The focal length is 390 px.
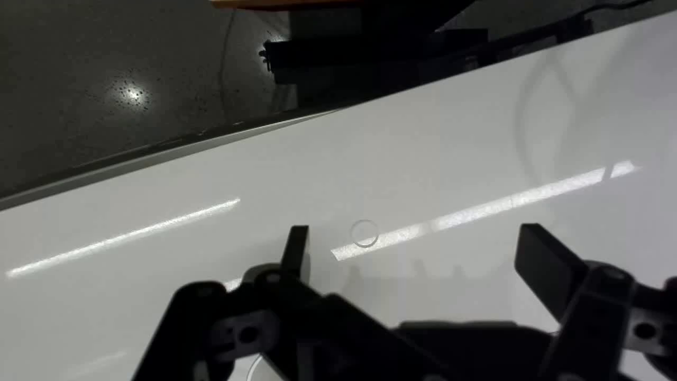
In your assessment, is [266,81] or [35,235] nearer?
[35,235]

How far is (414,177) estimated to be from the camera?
1.259ft

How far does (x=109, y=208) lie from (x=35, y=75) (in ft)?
3.599

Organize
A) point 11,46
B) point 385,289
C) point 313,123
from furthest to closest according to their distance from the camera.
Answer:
point 11,46, point 385,289, point 313,123

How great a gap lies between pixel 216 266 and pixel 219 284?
291mm

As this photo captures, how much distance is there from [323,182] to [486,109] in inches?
6.82

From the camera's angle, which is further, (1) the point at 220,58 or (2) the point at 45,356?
(1) the point at 220,58

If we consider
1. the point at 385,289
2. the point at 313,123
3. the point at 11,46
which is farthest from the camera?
the point at 11,46

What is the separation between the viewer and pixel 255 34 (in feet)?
3.826

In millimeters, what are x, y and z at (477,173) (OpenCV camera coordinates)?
(136, -18, 387)

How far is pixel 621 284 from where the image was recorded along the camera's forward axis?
110mm

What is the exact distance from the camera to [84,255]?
0.377 meters

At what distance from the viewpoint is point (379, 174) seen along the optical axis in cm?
38.1

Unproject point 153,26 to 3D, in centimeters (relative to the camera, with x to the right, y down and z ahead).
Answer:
(-55.7, -49.4, 115.5)

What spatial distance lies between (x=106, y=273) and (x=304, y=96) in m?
0.907

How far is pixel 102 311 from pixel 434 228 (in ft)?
1.127

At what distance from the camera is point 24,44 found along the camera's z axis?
1.139m

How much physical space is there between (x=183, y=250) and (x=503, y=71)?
1.171 feet

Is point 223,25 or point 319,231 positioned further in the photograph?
point 223,25

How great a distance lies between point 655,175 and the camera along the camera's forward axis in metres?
0.399

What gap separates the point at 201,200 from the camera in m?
0.375

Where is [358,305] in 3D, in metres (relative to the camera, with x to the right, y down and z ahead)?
(0.019, 0.117, 0.404)

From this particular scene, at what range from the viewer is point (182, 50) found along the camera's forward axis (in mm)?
1167
